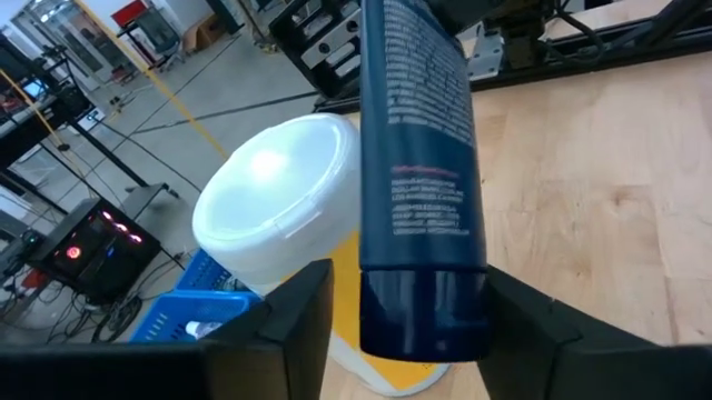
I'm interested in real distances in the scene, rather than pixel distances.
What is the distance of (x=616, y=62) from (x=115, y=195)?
367.2 cm

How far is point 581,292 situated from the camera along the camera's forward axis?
11.29 inches

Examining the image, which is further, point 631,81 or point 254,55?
point 254,55

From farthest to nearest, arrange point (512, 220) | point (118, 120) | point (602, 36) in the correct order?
point (118, 120) > point (602, 36) > point (512, 220)

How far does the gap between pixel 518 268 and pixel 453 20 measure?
0.875 feet

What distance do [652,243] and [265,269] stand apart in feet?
1.003

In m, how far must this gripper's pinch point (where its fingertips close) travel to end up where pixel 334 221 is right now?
0.066

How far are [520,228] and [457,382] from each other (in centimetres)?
15.8

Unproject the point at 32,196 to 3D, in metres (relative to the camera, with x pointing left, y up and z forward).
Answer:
(2.221, 0.053, 2.426)

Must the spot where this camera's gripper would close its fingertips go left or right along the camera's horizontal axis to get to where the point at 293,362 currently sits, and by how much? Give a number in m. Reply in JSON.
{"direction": "left", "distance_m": 0.022}

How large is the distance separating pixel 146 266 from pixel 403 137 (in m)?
2.659

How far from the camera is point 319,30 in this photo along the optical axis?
200 millimetres

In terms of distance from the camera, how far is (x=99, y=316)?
211.7 centimetres

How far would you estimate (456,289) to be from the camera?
77 mm

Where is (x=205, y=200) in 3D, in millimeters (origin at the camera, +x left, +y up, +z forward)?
(85, 2, 198)

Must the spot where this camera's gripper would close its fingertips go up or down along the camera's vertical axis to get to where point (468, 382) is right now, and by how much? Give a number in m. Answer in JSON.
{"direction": "down", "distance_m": 0.120}

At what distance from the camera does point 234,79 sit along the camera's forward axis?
4.324 m

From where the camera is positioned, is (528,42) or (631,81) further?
(528,42)

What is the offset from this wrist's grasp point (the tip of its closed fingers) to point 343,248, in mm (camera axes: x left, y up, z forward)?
(18, -3, 71)

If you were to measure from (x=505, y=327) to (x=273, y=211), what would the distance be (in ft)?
0.391

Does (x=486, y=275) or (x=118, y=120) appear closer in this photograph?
(x=486, y=275)

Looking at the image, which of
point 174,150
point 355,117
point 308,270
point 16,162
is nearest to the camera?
point 308,270

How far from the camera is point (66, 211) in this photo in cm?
243.6

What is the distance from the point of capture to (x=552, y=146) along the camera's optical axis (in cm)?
40.4

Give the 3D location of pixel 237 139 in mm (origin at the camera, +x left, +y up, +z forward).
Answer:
(1036, 550, 3067)

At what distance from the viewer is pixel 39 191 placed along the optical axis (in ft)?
7.962

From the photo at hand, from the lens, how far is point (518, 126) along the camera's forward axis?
0.450 m
